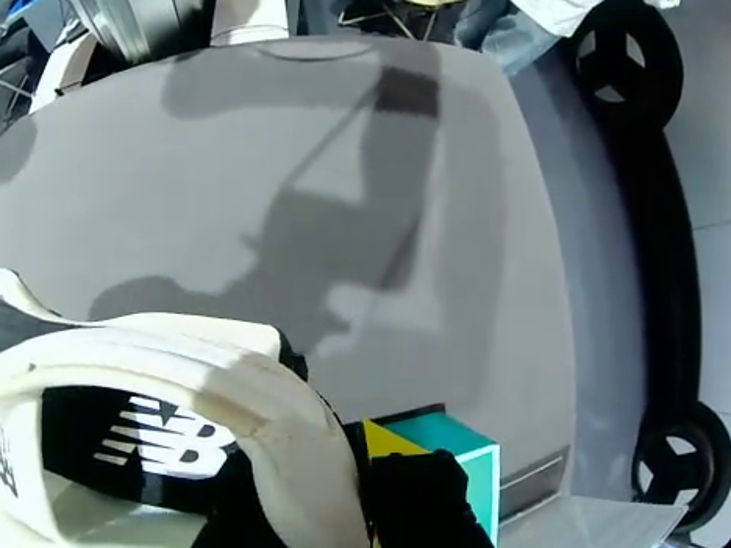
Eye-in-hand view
1. Q: distance between pixel <572, 105> and pixel <380, 416>? I need it in centimeters.
234.5
2. How far off is pixel <380, 416> from whoever took this picture? I need it in centimeters.
40.1
3. How far is pixel <438, 284> from where the picture was taken? I need it in centimeters.
44.3
